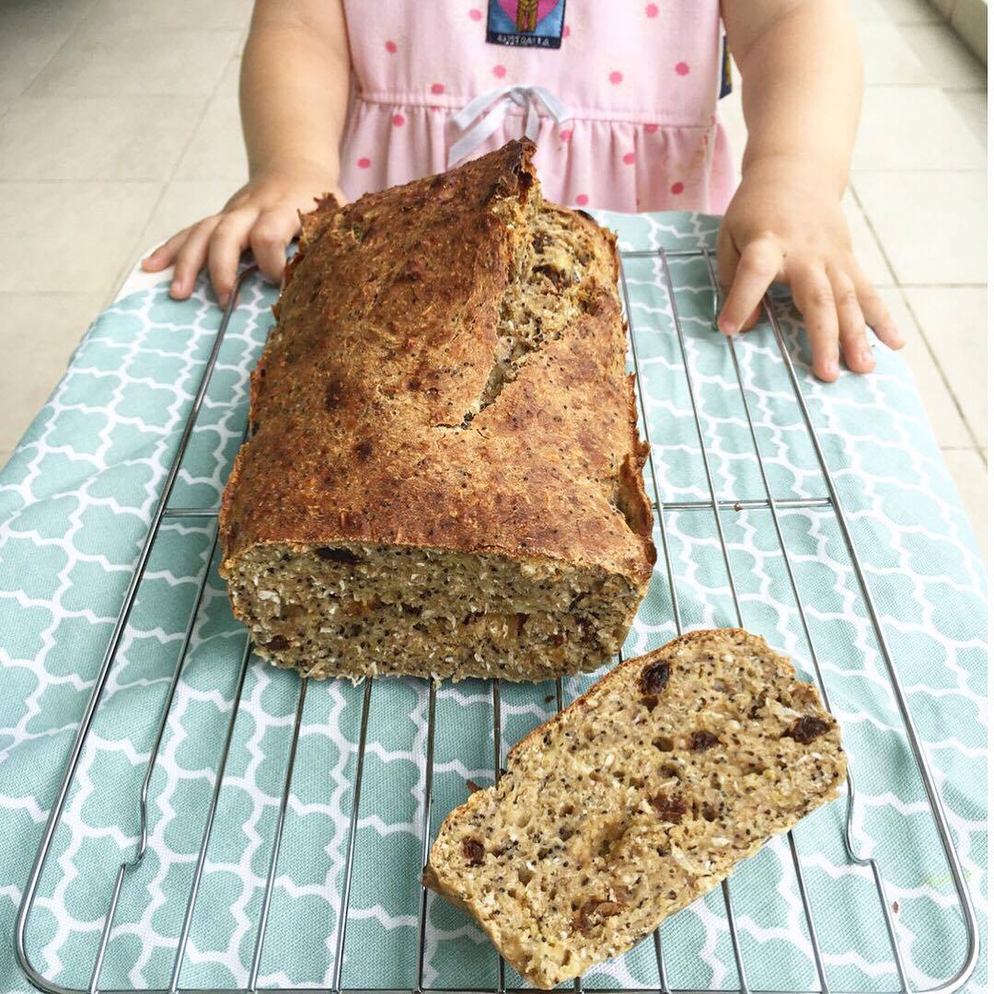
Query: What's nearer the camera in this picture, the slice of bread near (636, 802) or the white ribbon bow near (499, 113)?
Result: Going with the slice of bread.
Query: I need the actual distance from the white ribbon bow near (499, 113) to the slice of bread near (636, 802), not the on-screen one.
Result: About 31.2cm.
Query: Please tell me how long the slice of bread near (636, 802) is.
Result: 10.7cm.
